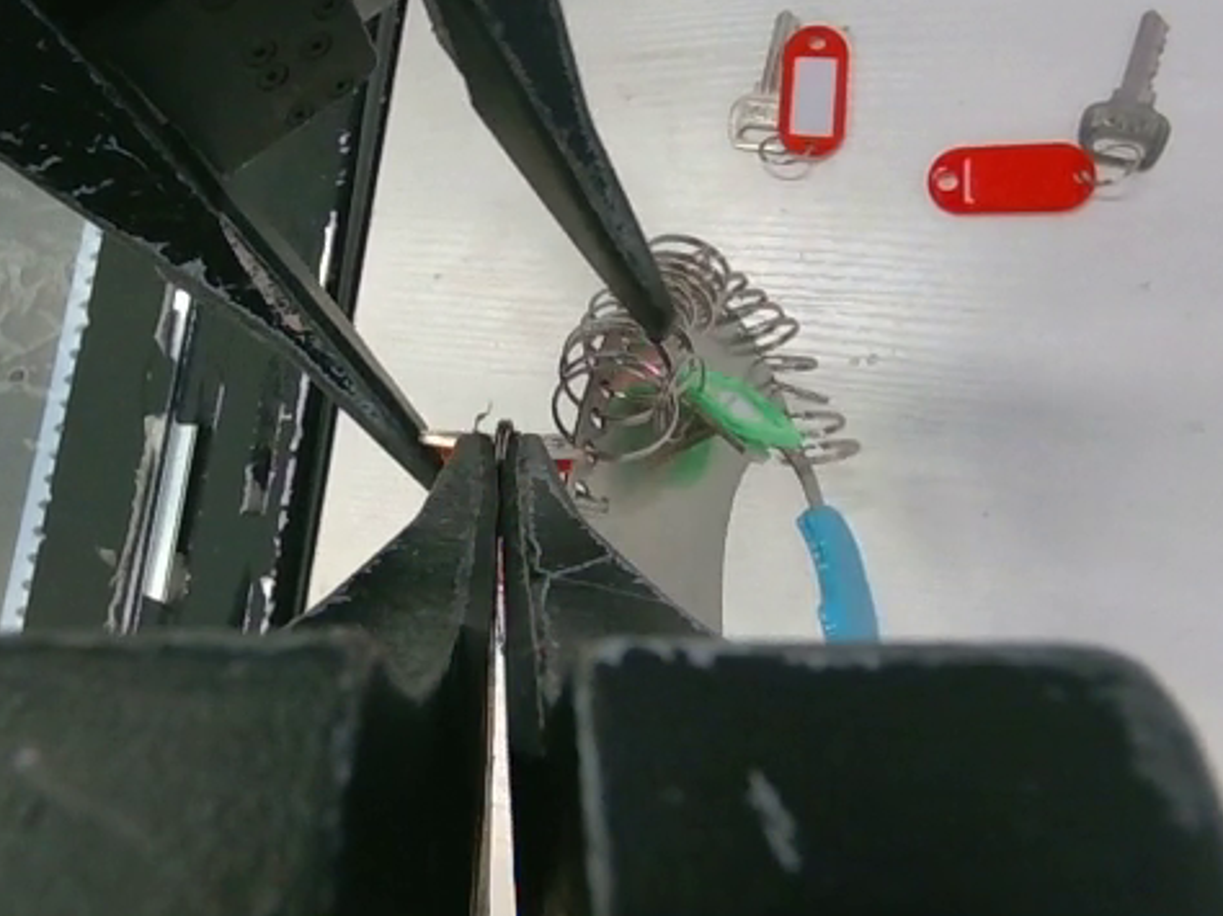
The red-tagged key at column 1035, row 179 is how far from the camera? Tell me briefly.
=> The red-tagged key at column 1035, row 179 appears at a camera distance of 31.5 centimeters.
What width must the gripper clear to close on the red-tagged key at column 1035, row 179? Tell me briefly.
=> The red-tagged key at column 1035, row 179 is approximately 2.2 centimeters in width.
